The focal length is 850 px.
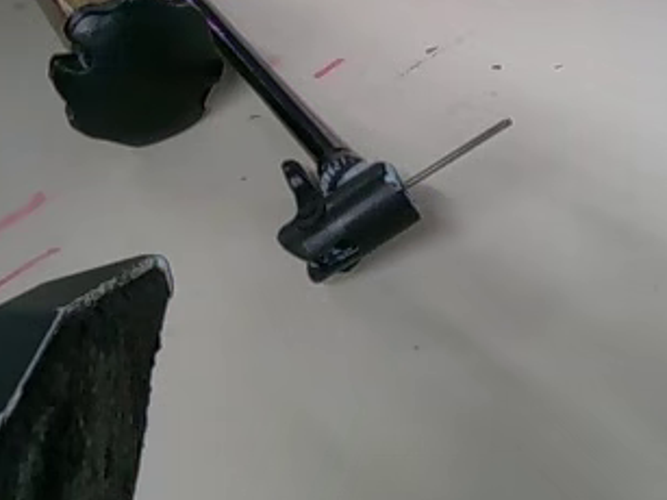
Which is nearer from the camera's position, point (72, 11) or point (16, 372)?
point (16, 372)

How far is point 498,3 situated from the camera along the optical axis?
0.250m

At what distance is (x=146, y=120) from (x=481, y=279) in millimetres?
101

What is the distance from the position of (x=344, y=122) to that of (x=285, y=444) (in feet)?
0.310

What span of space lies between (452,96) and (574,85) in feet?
0.104

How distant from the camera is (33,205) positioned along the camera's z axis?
0.223 metres

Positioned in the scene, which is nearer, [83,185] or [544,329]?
[544,329]

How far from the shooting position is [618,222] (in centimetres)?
18.4

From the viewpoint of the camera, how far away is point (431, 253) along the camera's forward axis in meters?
0.188

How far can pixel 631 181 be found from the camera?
192mm

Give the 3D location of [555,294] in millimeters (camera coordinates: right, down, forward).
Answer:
(46, 9, 175)

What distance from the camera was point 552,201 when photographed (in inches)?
7.57

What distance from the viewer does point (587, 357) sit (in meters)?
0.163

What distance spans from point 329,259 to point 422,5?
0.108m

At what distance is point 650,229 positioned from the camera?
18.2cm

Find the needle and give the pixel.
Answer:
(457, 153)

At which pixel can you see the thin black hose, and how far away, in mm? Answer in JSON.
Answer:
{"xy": [279, 98], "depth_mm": 229}

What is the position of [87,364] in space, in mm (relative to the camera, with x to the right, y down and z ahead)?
(-22, 10, 78)

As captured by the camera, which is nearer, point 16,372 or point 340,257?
point 16,372
